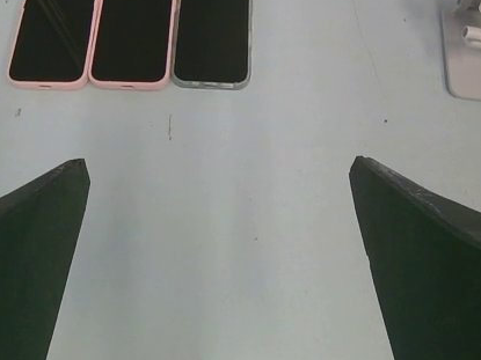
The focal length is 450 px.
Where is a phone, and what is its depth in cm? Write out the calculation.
Location: (51, 49)
Endpoints: (20, 19), (93, 28)
Size in pixels = sqrt((93 - 20)^2 + (28 - 19)^2) = 74 px
Physical size: about 7.3 cm
Distance = focal length * physical size / size in pixels = 450 * 7.3 / 74 = 44.4 cm
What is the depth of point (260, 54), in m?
0.441
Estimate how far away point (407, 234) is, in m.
0.105
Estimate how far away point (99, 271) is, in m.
0.352
